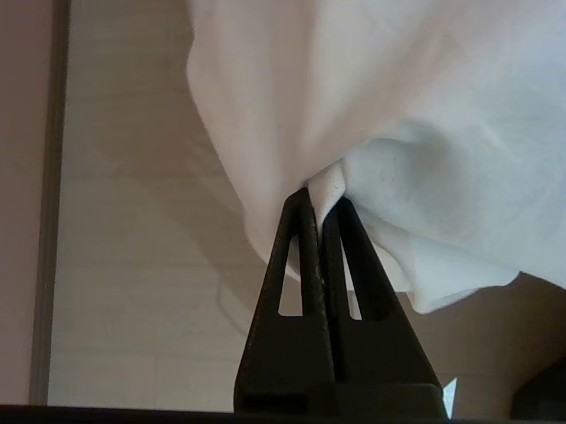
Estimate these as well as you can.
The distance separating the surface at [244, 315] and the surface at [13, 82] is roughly 68.3 centimetres.
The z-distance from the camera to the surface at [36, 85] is 84.0 centimetres.
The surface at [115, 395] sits 84.6 centimetres from the camera.
